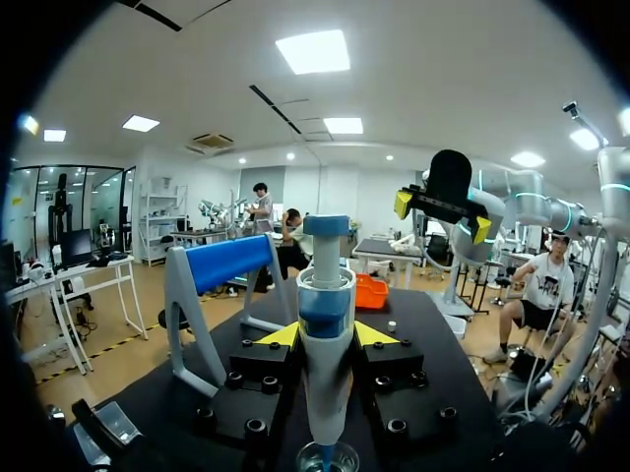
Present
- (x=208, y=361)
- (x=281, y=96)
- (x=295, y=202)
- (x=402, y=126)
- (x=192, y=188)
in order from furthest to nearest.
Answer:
(x=295, y=202) → (x=192, y=188) → (x=402, y=126) → (x=281, y=96) → (x=208, y=361)

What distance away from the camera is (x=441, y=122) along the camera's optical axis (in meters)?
2.348

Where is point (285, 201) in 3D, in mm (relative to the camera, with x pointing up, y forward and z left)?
(1293, 5799, 1123)

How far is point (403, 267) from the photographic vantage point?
4.276 metres

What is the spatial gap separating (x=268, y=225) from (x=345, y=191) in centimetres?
299.4

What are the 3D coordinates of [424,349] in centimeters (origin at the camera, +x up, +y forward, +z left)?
(-27.7, 46.5, -26.6)

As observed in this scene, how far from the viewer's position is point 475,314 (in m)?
2.177

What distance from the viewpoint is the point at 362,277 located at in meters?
0.859

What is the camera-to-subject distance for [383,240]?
10.572ft

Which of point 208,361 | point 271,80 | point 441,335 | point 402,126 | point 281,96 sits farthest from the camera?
point 402,126

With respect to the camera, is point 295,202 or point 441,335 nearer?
point 441,335

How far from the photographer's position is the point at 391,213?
17.374 ft

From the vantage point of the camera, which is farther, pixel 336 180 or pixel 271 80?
pixel 336 180

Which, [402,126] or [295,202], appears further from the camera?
[295,202]

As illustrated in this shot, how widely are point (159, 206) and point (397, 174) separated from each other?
5.932 m

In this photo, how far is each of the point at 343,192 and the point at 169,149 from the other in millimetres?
4588

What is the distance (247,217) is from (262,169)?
10.494 feet

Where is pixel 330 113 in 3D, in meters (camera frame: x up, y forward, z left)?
(1.982, 2.662, -0.072)

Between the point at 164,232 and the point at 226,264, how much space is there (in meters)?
4.638

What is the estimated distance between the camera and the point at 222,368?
25.9cm

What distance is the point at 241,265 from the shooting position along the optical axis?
14.97 inches

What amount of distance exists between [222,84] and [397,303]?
271.1 centimetres

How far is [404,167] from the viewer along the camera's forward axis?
4.988 metres
